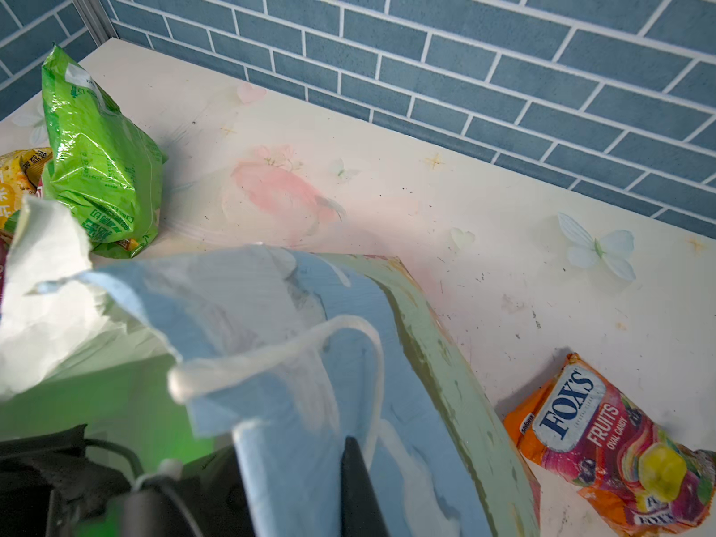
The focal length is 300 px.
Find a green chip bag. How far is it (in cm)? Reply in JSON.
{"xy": [103, 170], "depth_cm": 31.8}
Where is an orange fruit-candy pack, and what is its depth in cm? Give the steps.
Position in the image: (577, 428)
Opposite edges: (585, 498), (643, 412)
Size in the image = sqrt((643 - 585)^2 + (498 - 412)^2) = 104 px
True size ≈ 9.4 cm
Depth = focal length * true size / size in the image = 300 * 9.4 / 104 = 27.1 cm
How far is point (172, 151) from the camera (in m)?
0.47
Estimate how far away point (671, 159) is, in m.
0.40
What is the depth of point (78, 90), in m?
0.30
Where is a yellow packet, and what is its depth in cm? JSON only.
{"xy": [10, 176], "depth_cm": 35.9}
